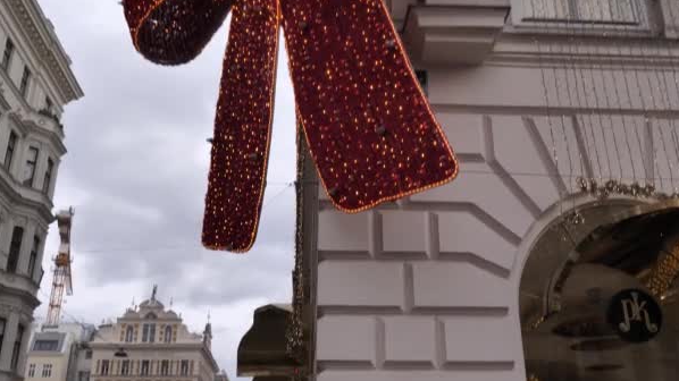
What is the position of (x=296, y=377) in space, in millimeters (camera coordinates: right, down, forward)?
(-487, 2136, 7621)

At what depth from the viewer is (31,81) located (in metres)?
28.5

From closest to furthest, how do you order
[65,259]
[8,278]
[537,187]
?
1. [537,187]
2. [8,278]
3. [65,259]

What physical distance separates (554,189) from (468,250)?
0.97m

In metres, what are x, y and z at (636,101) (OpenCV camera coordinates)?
(2.65, -0.80, 5.96)

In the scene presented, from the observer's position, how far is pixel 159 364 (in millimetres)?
71751

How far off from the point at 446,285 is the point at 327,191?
135 cm

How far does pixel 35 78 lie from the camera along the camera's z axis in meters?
29.0

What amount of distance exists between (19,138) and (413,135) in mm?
26793

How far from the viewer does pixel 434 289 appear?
5.17m

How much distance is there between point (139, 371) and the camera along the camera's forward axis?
71438 mm

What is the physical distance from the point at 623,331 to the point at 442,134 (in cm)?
250

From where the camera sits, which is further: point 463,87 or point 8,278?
point 8,278

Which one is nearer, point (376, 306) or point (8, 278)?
point (376, 306)

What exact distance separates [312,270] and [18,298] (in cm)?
2427

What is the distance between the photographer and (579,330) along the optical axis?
575cm

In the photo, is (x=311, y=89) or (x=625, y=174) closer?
(x=311, y=89)

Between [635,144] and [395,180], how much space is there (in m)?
2.66

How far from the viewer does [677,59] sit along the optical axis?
6113mm

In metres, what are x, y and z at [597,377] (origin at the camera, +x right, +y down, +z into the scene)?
(2.30, 1.67, 5.94)

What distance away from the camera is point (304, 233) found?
7945 mm

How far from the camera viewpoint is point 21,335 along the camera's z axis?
90.6 ft

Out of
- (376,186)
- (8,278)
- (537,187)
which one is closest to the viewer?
(376,186)
